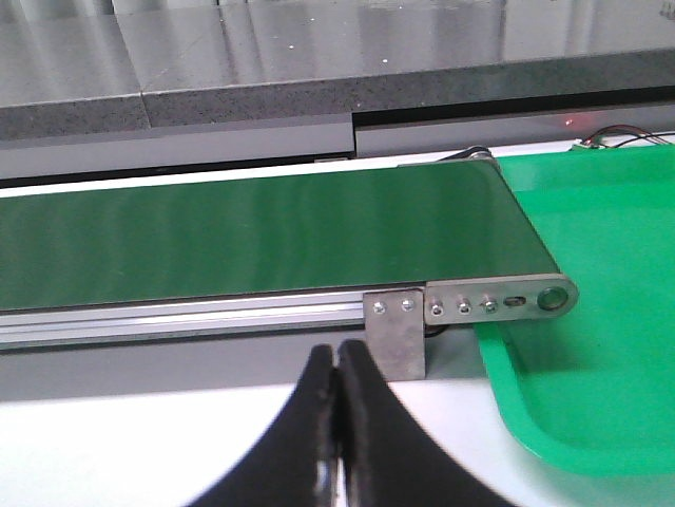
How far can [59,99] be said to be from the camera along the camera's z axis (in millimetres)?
557

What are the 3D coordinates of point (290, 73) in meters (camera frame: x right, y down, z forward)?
(-0.047, -0.182, 0.566)

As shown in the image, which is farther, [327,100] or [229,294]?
[327,100]

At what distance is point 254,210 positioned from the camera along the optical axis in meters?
0.369

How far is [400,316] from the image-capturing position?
0.957 ft

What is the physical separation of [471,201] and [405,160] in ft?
0.802

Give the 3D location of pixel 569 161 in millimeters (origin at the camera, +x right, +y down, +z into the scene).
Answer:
(217, -74, 483)

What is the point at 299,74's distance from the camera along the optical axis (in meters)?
0.560

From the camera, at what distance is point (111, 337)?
30.5 centimetres

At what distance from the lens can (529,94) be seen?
549 mm

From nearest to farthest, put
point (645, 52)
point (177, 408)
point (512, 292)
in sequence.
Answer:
point (512, 292) → point (177, 408) → point (645, 52)

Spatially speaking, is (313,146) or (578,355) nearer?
(578,355)

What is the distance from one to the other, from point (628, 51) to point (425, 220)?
0.353 meters

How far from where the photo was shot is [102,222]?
0.373 meters

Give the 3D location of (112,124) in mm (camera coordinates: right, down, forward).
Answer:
(-239, -126, 563)

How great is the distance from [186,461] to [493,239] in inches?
8.47

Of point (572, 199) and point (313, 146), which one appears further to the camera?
point (313, 146)

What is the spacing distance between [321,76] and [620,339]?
376 millimetres

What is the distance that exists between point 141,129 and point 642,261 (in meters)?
0.492

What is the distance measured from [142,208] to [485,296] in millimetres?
252

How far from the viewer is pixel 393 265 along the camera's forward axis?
29.9 centimetres

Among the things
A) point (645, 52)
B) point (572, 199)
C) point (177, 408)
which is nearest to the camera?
point (177, 408)

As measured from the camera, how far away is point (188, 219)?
367 millimetres
